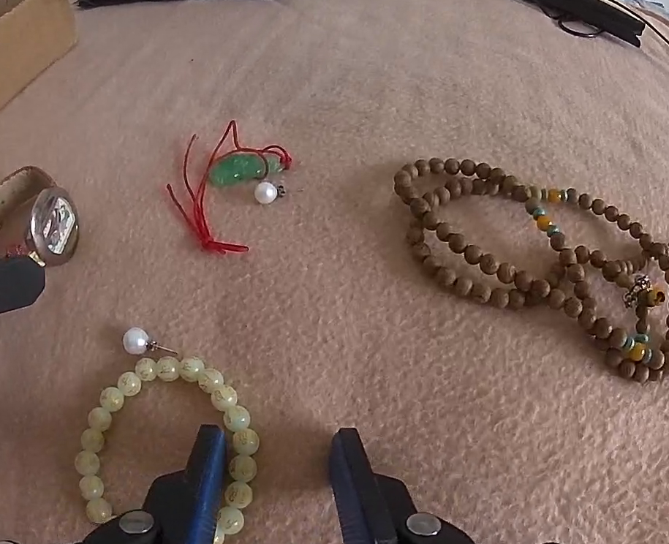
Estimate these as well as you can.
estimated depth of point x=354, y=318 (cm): 14.4
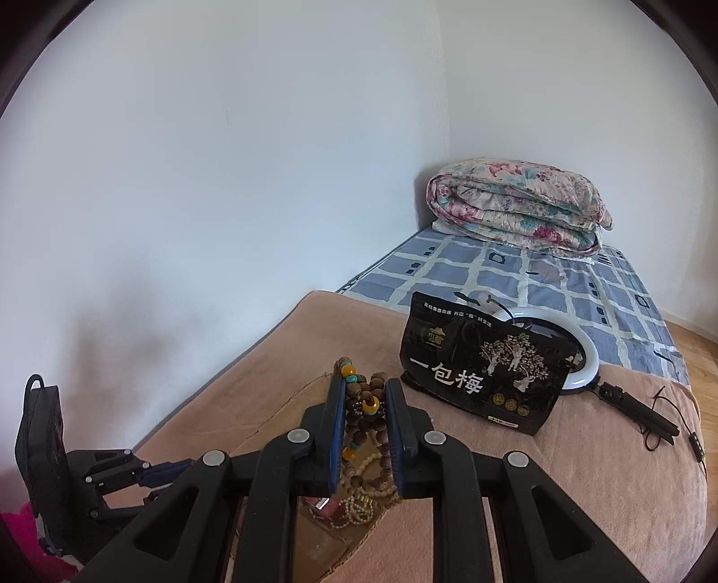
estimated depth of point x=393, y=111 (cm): 72.1
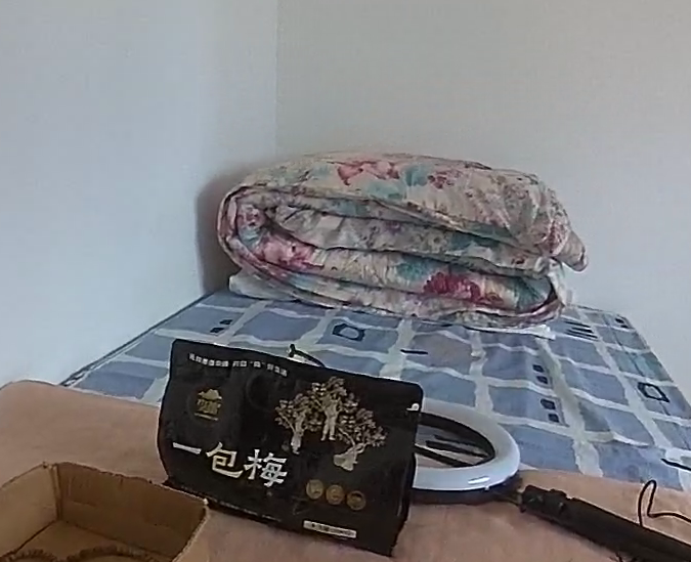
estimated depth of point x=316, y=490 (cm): 52.1
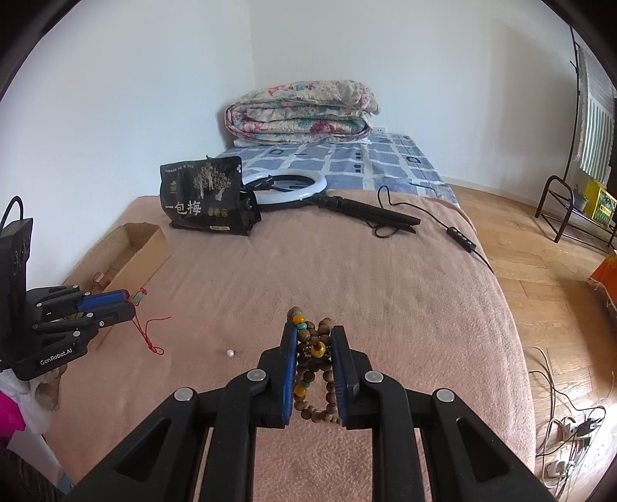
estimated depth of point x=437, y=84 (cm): 99.2
